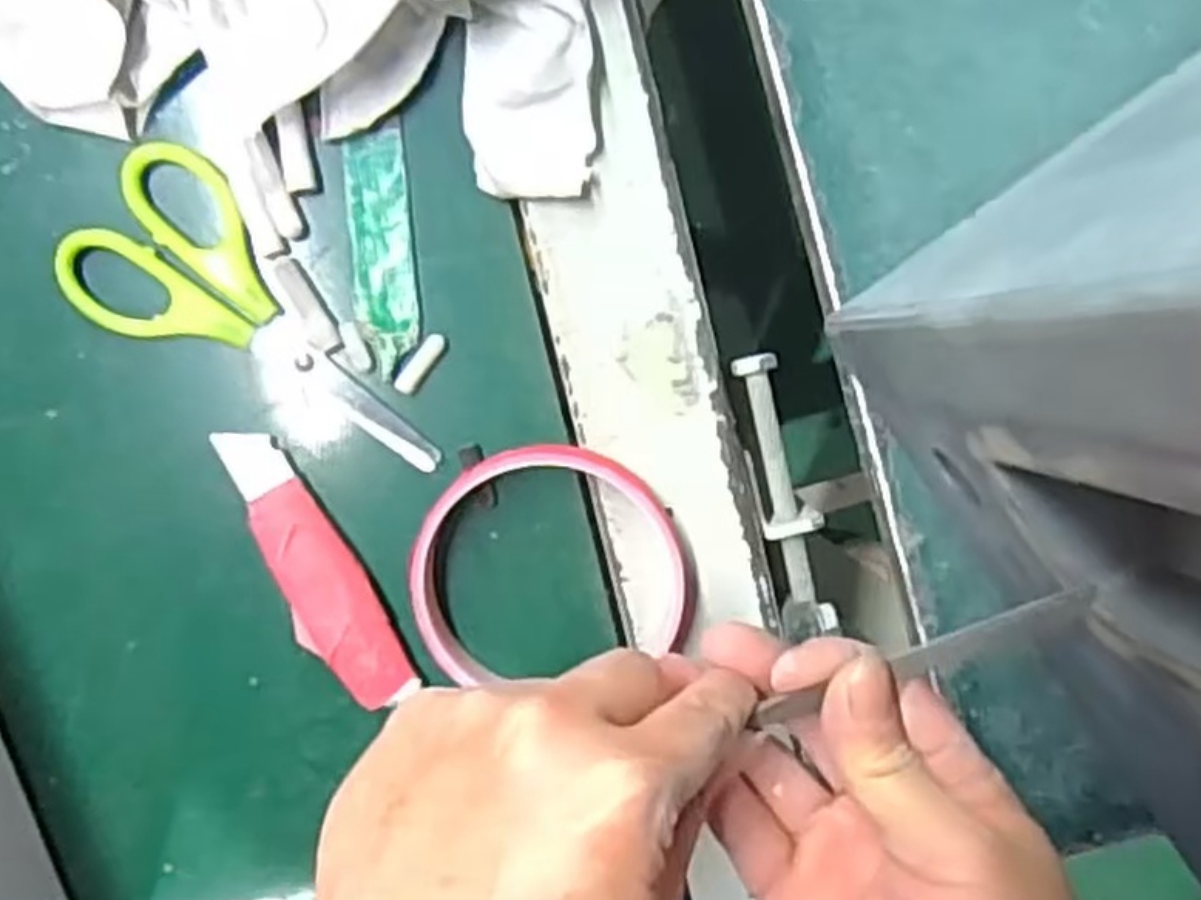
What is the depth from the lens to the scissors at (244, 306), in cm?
35.2
